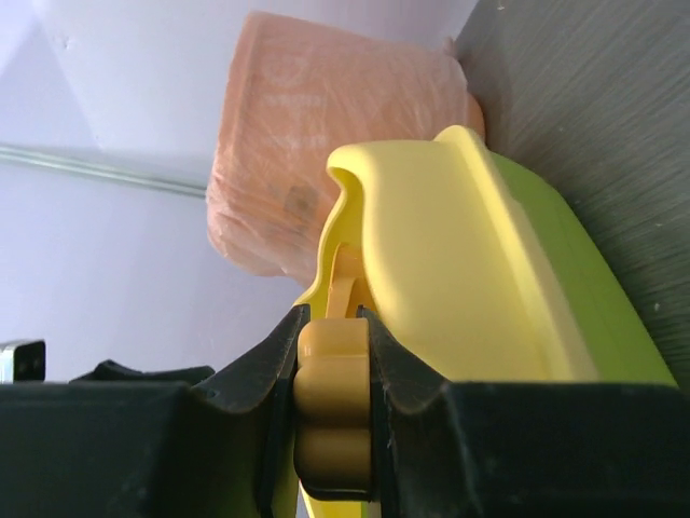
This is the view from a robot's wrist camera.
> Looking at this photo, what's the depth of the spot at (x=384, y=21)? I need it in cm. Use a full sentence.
In camera coordinates, the spot at (x=384, y=21) has a depth of 56.5 cm.
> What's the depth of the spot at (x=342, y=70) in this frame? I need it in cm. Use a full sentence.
The camera sees the spot at (x=342, y=70) at a depth of 36.5 cm.
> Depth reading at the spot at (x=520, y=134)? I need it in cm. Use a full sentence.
The range from the camera to the spot at (x=520, y=134) is 35.7 cm.
